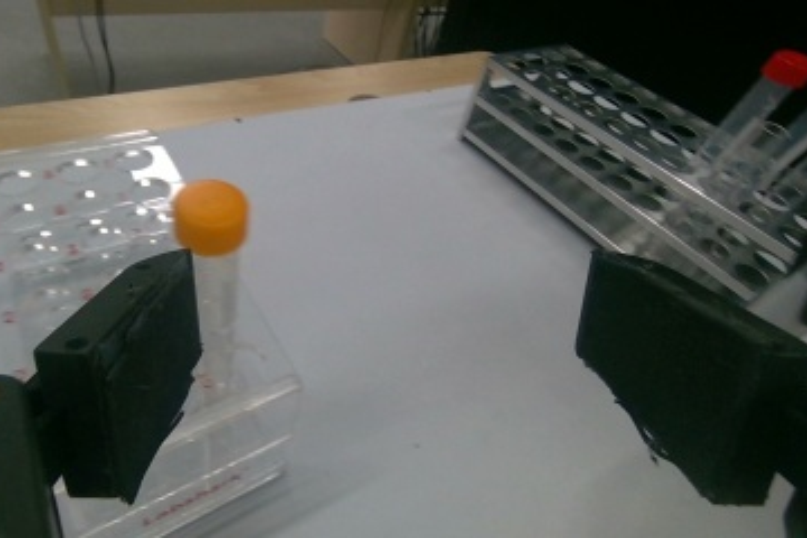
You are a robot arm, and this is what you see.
**Printed on a clear overhead transparency and flipped over, which side of the orange cap located at (211, 205) would the red cap located at (787, 68) show up on, left or right?**
Left

**Which direction, left or right in the image, do you nudge the red cap located at (787, 68) to move it nearer the orange cap located at (211, 205)?**
Left

**Would the red cap located at (787, 68) need a longer hook than the orange cap located at (211, 205) to pull it in to the camera?**
Yes

**If you pull the metal rack located at (583, 153) toward the centre of the photo, on which side of it are you, right or left?**
Left

**From the viewpoint of someone looking back toward the camera, is the metal rack located at (583, 153) on their left or right?**
Left

